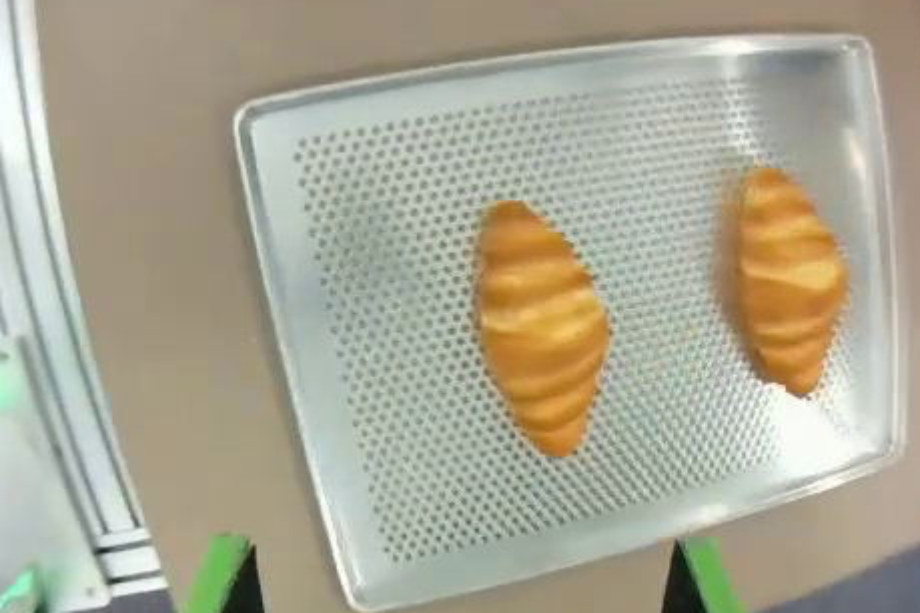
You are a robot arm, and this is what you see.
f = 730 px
Find the true width of the bread at pixel (542,317).
A) 13.7 cm
B) 6.8 cm
C) 27.5 cm
D) 3.4 cm
Answer:
B
Measure longest side of the bread at pixel (542,317).
A) 18.8 cm
B) 27.5 cm
C) 12.9 cm
Answer:
C
